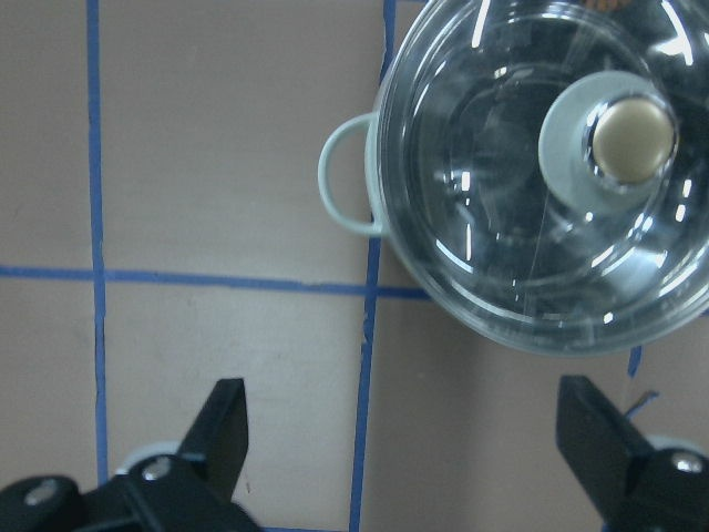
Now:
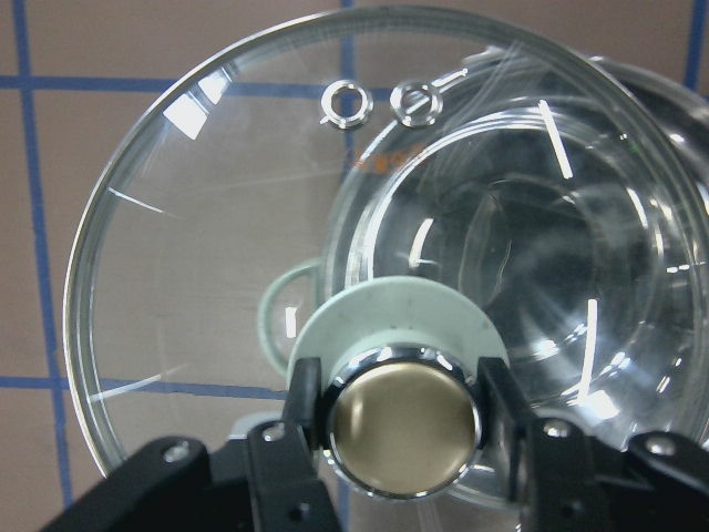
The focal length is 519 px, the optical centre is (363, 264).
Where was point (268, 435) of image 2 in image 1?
moved
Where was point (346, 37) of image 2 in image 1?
out of view
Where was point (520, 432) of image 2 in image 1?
on the gripper
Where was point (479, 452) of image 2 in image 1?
on the gripper
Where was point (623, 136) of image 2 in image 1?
out of view
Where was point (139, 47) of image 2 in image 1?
out of view
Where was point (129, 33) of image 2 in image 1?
out of view
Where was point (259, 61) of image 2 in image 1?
out of view
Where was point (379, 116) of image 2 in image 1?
out of view
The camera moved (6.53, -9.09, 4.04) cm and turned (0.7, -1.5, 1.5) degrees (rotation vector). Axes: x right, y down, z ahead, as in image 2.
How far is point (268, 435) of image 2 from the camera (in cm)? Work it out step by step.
Match in image 1: it moved, so can't triangulate
Depth ≈ 11.0 cm
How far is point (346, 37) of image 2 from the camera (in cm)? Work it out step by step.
Match in image 1: out of view, so can't triangulate
Depth ≈ 18.8 cm
